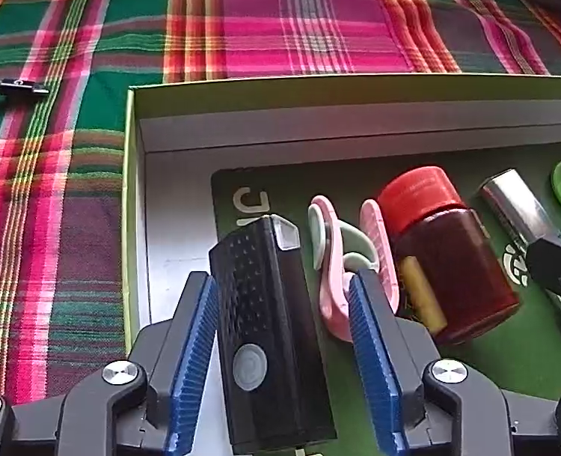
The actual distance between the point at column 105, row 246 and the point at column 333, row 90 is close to 10.1 cm.
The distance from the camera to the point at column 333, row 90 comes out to 16.6 cm.
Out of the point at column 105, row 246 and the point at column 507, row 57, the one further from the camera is the point at column 507, row 57.
